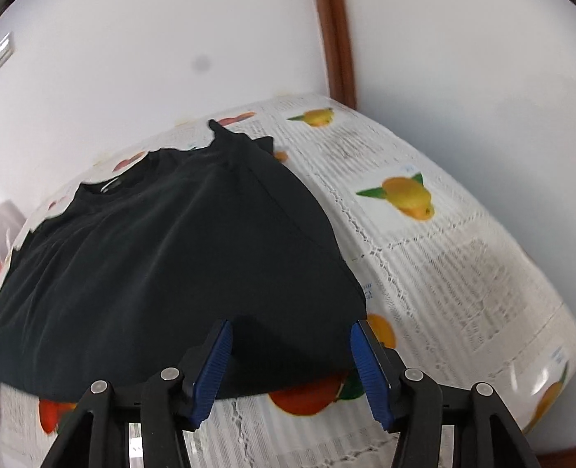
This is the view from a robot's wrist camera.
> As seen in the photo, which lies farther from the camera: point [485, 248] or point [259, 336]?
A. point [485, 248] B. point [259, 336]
A
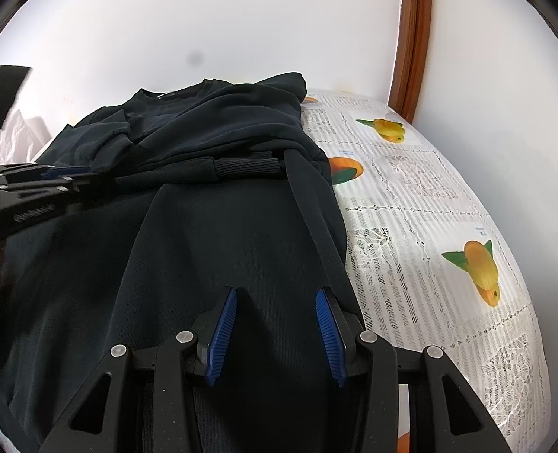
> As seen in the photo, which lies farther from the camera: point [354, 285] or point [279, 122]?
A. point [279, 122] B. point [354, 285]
A
